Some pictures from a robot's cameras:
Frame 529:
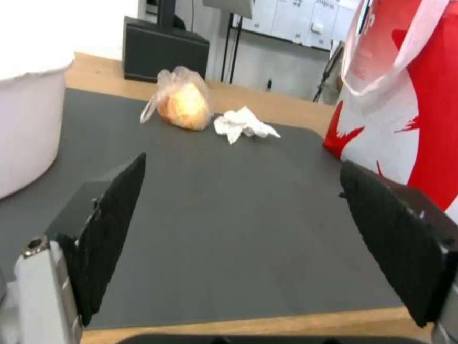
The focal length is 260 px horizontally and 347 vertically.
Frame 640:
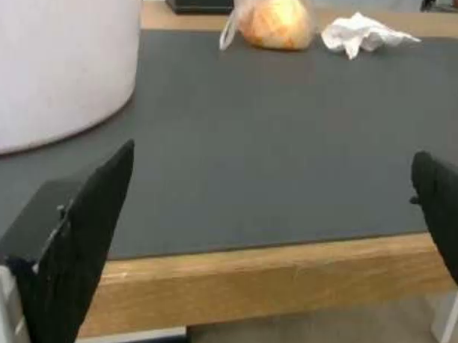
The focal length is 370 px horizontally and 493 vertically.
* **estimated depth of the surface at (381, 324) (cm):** 120.0
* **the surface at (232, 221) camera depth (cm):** 17.3
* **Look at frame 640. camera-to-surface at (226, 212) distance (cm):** 17.9
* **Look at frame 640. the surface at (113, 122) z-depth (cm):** 25.4
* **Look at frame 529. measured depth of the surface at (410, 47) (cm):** 29.7
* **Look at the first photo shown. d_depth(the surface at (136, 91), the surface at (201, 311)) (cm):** 35.3
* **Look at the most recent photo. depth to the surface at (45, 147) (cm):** 21.5
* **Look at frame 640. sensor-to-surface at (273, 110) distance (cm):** 29.1
